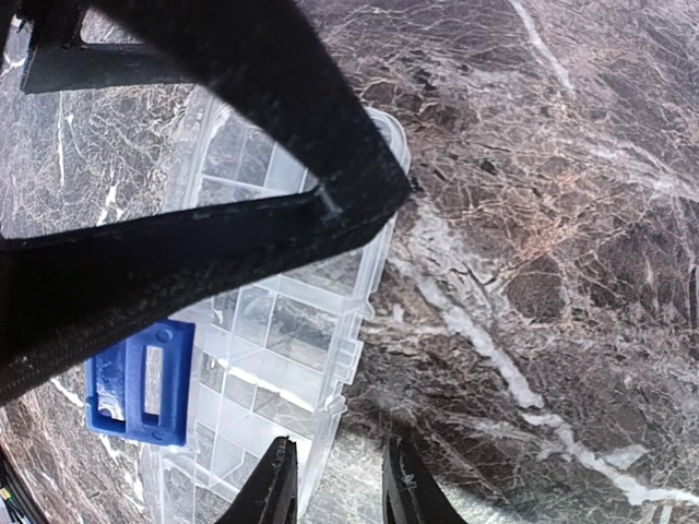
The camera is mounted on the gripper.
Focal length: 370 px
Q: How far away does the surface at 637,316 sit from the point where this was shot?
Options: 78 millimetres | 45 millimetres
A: 78 millimetres
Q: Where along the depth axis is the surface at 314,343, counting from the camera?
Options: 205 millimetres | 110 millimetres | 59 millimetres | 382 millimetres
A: 110 millimetres
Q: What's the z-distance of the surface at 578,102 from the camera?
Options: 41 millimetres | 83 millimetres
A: 83 millimetres
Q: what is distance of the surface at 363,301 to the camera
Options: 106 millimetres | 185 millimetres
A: 106 millimetres
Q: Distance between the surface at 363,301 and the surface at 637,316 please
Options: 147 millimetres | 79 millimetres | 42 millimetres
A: 79 millimetres
